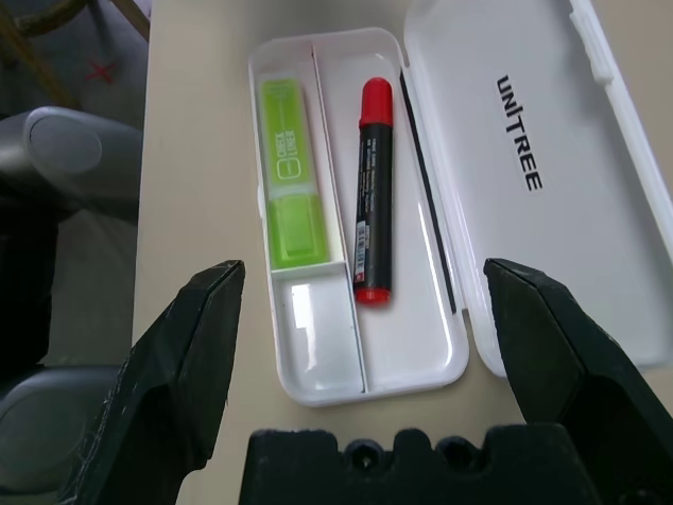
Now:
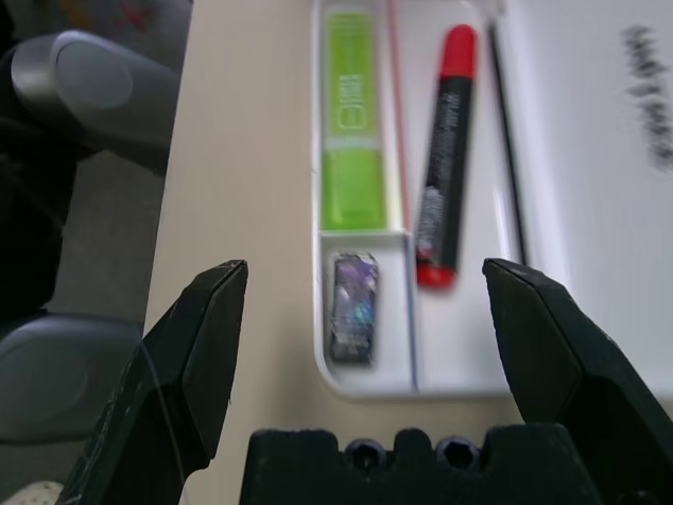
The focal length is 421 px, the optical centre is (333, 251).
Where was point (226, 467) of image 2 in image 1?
[213, 481]
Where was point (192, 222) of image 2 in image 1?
[163, 273]
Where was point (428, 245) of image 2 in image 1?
[361, 270]
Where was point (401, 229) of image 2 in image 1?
[341, 258]
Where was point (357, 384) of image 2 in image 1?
[315, 393]
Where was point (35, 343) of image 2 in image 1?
[34, 397]
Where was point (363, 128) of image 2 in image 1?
[299, 177]
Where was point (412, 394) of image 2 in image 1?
[364, 397]
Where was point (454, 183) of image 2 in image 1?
[380, 214]
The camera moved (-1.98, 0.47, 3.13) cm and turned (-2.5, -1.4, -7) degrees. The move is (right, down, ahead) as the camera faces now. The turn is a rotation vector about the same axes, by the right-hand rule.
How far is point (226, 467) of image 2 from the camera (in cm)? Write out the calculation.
Match in image 1: (213, 481)
Lens distortion: small
Corrected for the turn = (213, 481) rotated by (2.5, 1.4, 7) degrees = (201, 441)
Disparity in y = 441 - 467 = -26 px
Pixels from centre = 441 - 251 = 190 px
Depth = (focal length * move down - pixels from centre * move ahead) / disparity = (421 * 0.47 - 190 * 3.13) / (-26) = (197.87 - 594.7) / (-26) = -396.83 / (-26) = 15.3 cm
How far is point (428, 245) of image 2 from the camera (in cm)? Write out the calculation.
Match in image 1: (361, 270)
Lens distortion: small
Corrected for the turn = (361, 270) rotated by (2.5, 1.4, 7) degrees = (370, 256)
Disparity in x = 370 - 428 = -58 px
Pixels from centre = 370 - 333 = 37 px
Depth = (focal length * move right - pixels from centre * move ahead) / disparity = (421 * (-1.98) - 37 * 3.13) / (-58) = (-833.58 - 115.81) / (-58) = -949.39 / (-58) = 16.4 cm
